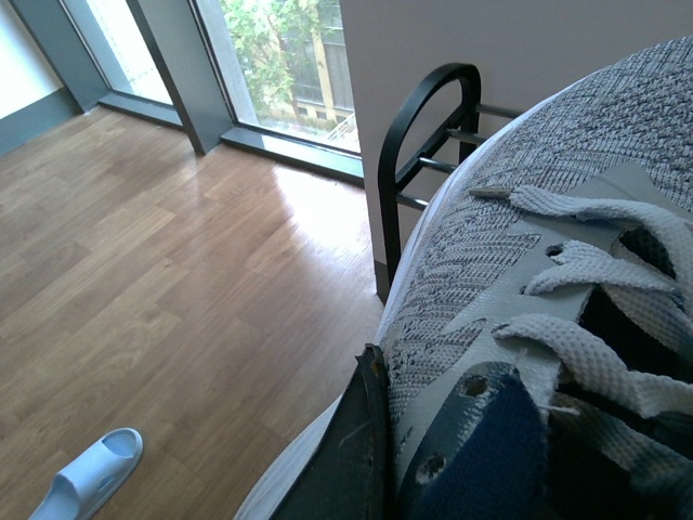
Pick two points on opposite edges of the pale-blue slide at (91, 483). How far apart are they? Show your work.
Real size ~ 9.9 cm
Endpoints: (69, 463), (107, 498)
Size in pixels = sqrt((107 - 69)**2 + (498 - 463)**2) = 52 px
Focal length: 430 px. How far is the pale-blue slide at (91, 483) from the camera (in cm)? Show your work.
Distance = focal length * real size / size in pixels = 430 * 9.9 / 52 = 81.9 cm
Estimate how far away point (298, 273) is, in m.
1.210
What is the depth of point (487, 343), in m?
0.079
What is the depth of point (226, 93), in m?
1.569
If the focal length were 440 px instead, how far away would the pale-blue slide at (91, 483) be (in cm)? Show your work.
Distance = focal length * real size / size in pixels = 440 * 9.9 / 52 = 83.8 cm
